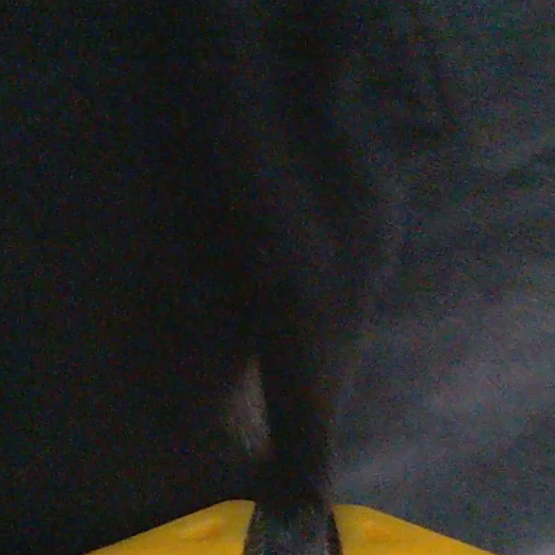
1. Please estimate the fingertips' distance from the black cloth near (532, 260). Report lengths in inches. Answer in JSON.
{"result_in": 3}
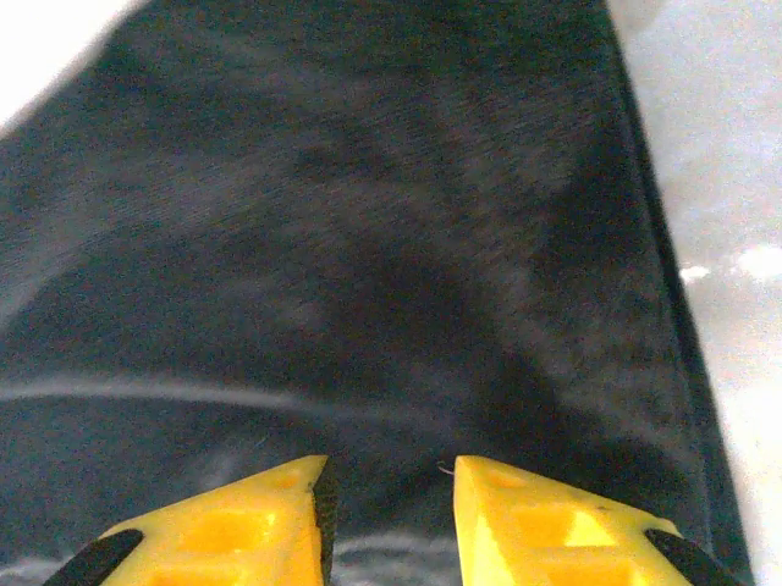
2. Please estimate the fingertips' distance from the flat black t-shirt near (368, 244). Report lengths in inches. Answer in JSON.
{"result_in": 2}
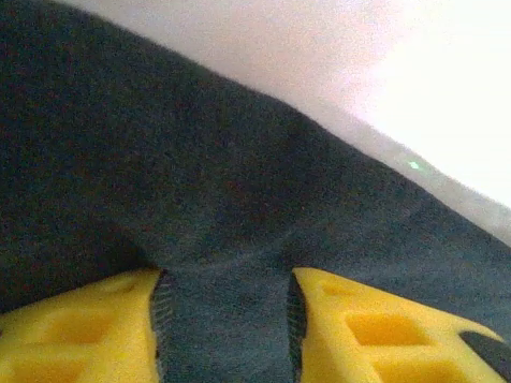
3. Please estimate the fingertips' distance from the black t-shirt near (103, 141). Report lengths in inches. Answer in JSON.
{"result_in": 2}
